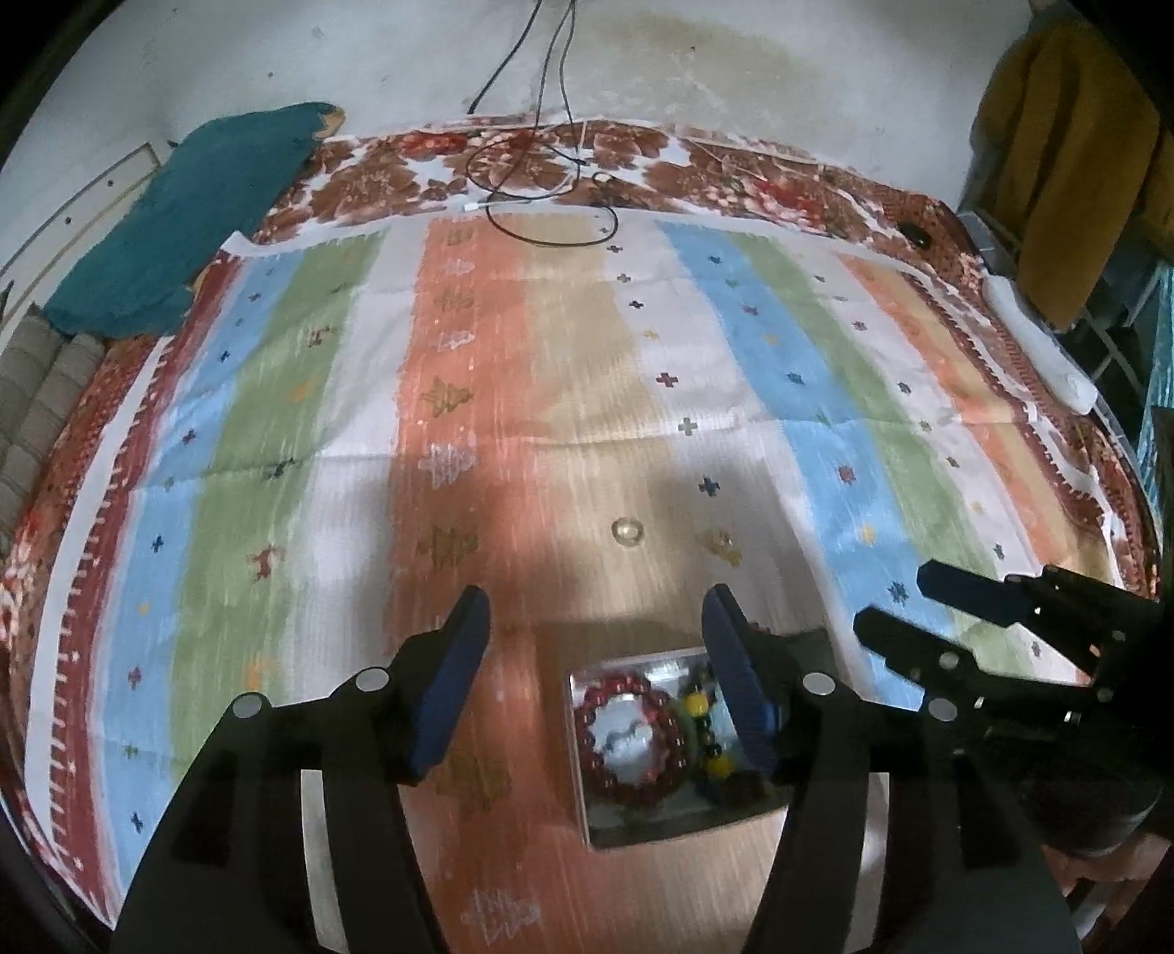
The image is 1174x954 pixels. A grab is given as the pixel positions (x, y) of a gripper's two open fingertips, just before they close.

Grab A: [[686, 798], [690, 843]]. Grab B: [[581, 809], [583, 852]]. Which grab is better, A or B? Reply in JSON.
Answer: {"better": "A", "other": "off_balance"}

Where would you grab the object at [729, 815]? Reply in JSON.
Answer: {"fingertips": [[687, 798], [690, 844]]}

